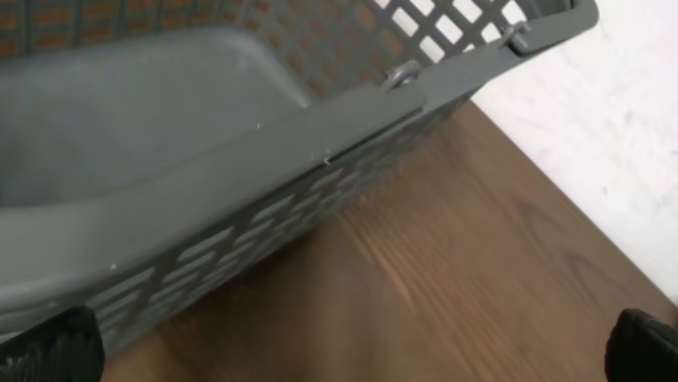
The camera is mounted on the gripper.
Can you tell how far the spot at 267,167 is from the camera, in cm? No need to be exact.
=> 13 centimetres
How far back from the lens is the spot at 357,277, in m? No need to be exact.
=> 0.47 metres
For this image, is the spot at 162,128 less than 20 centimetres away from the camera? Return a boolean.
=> False
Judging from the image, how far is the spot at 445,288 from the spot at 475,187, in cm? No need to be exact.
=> 16 centimetres
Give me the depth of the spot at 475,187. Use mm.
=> 621 millimetres
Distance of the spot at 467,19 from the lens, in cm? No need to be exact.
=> 39 centimetres
